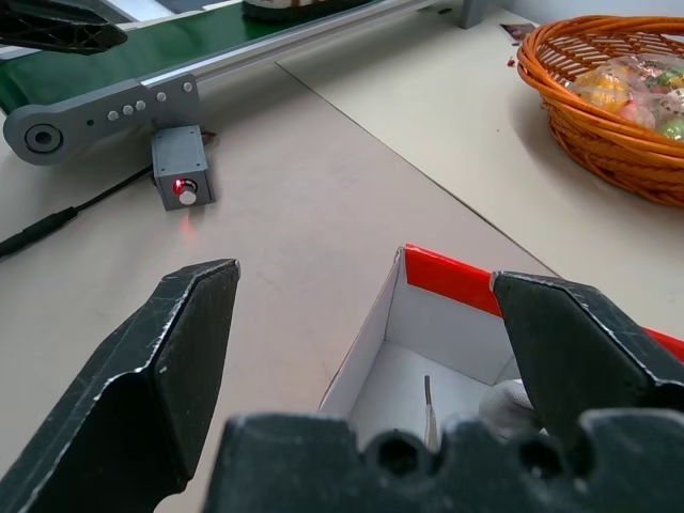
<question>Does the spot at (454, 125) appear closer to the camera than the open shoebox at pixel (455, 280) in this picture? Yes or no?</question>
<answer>No</answer>
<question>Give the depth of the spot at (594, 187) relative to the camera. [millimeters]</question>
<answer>354</answer>
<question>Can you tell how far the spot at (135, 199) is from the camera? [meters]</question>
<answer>0.315</answer>
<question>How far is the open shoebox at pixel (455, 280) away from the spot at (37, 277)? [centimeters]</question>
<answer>25.4</answer>
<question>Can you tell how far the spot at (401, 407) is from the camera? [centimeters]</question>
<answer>22.1</answer>
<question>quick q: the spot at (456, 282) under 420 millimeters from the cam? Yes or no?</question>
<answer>Yes</answer>
